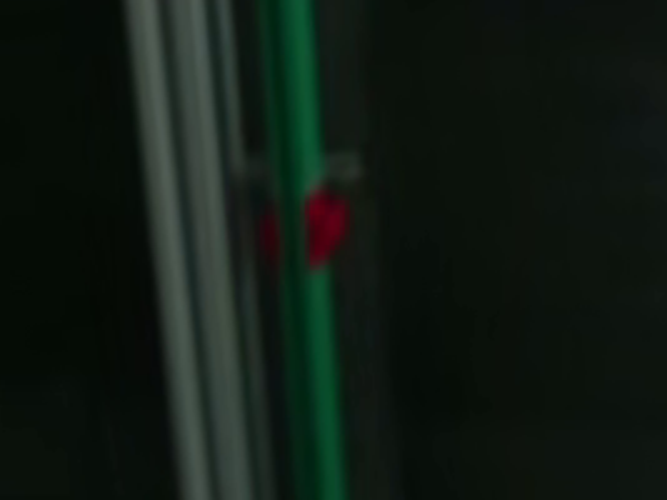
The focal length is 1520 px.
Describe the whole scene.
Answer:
The photo is very dark and blurry. Long grey and green strips or bars run from top to bottom, leaning slightly, with a small red patch visible on both sides of the green one. The rest of the view is almost black.
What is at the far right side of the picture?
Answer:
Only a dark, nearly black area
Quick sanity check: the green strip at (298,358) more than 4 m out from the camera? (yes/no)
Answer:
No
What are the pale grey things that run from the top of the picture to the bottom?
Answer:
Long, narrow strips or bars
